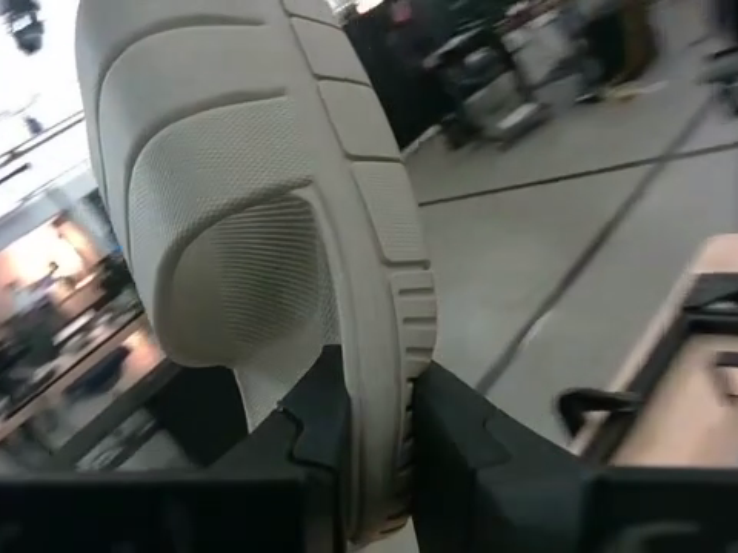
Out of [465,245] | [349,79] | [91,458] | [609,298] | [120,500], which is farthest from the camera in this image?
[465,245]

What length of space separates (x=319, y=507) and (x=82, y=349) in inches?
116.64

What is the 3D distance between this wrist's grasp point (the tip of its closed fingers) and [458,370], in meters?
2.153

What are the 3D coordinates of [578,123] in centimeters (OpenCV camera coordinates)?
(153.5, -112.8, 381.8)

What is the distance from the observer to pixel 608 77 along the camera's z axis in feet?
13.015

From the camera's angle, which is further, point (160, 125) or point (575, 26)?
point (575, 26)

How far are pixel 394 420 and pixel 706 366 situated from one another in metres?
0.541

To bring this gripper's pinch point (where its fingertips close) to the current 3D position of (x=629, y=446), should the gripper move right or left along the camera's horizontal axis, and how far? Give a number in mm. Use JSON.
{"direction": "right", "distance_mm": 241}

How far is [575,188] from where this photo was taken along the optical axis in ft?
9.921

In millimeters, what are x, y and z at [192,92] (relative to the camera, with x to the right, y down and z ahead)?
(-35, -36, 96)

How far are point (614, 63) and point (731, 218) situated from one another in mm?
2335

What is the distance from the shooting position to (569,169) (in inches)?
128.34

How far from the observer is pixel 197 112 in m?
0.094

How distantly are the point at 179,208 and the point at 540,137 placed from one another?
4277mm

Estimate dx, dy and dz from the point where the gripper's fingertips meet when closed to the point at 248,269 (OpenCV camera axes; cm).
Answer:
(-2.8, -2.2, 0.4)

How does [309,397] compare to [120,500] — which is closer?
[120,500]

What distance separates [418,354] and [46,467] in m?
2.879

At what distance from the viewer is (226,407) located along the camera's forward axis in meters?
2.356

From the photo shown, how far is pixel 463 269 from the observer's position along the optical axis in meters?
2.936

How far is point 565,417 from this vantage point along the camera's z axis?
0.544 meters

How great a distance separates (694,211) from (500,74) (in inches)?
100.16

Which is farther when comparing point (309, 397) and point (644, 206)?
point (644, 206)

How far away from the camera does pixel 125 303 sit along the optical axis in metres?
2.778

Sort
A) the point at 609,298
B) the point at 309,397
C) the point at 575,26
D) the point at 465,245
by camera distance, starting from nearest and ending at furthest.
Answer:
1. the point at 309,397
2. the point at 609,298
3. the point at 465,245
4. the point at 575,26

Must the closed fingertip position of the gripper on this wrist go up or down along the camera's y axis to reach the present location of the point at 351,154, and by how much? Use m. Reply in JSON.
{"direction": "up", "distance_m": 0.044}

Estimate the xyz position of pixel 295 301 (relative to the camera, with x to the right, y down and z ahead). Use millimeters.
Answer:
(-17, 6, 114)

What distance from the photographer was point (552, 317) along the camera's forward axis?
2166 mm
